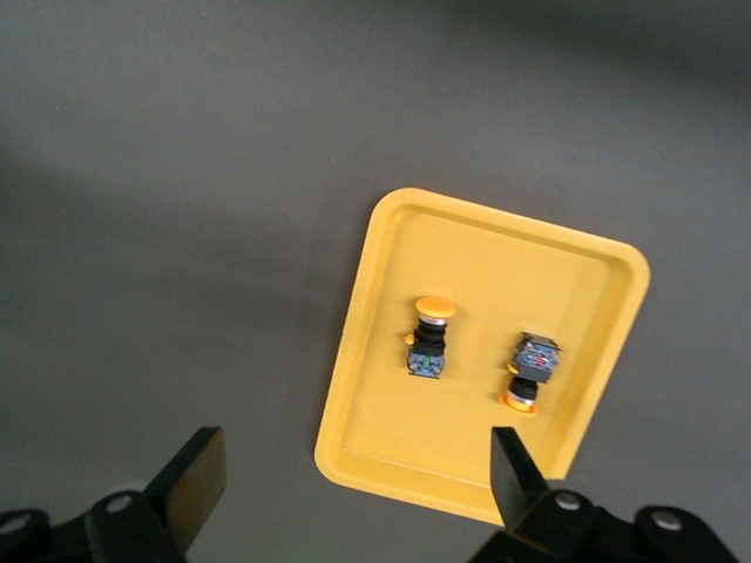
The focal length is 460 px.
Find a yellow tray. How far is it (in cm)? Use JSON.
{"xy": [403, 436], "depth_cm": 51.2}
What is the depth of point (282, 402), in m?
0.513
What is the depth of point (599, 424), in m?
0.492
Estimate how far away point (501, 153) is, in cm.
42.4
